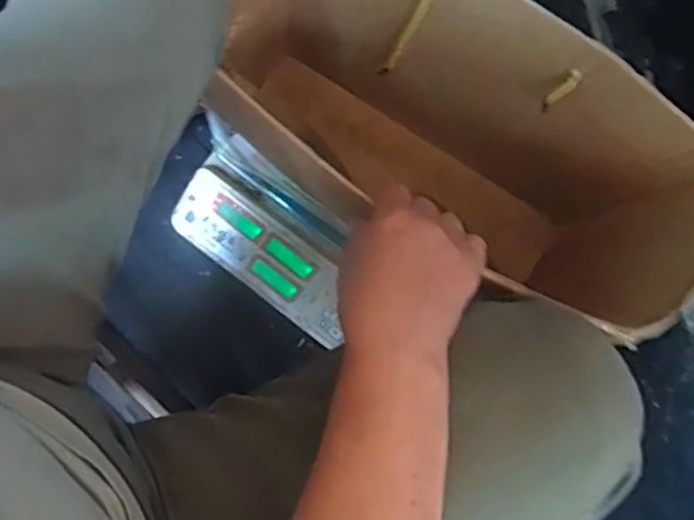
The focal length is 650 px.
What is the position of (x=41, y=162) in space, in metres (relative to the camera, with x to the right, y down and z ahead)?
(-0.165, -0.052, 0.326)

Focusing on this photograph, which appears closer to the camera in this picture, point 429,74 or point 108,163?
point 108,163

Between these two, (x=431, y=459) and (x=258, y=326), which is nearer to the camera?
(x=431, y=459)

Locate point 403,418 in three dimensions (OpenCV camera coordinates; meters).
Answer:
(0.026, 0.080, 0.348)

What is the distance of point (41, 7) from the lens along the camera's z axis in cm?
32.0

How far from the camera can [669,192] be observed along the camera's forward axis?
0.527 metres

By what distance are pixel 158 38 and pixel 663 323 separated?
355 millimetres

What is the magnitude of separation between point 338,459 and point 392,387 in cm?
4.6

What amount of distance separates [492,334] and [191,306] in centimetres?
43.9

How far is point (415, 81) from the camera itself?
0.621 meters

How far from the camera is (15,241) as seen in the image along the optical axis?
338 mm

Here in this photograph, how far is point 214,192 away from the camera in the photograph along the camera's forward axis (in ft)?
2.367

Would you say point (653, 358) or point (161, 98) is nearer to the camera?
point (161, 98)

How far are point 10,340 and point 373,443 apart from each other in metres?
0.221

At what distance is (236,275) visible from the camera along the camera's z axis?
0.749 m

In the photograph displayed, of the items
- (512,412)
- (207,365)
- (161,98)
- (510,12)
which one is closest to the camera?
(161,98)

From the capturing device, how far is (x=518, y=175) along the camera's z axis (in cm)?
67.2

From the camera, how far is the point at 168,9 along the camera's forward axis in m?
0.321

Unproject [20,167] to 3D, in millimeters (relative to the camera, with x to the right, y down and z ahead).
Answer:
(-175, -49, 324)

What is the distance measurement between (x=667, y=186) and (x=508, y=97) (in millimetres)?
137

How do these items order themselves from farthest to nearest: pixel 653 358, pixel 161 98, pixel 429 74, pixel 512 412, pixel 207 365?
pixel 653 358 > pixel 207 365 > pixel 429 74 > pixel 512 412 > pixel 161 98

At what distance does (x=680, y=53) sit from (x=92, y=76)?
630 mm

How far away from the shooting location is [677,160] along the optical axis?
0.491 metres
